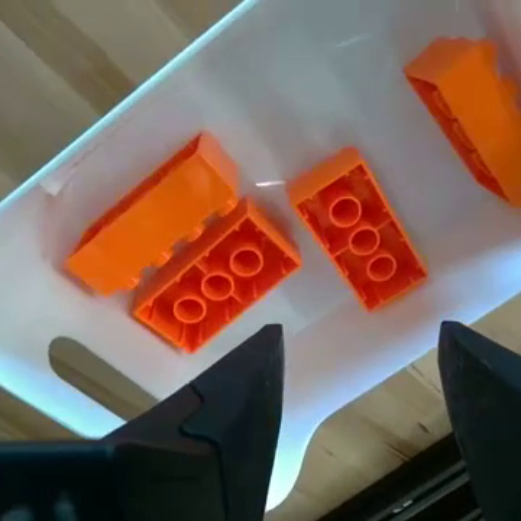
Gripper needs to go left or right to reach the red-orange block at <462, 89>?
right

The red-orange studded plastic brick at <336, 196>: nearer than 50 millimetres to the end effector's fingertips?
nope

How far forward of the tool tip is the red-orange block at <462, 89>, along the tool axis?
0.077 metres

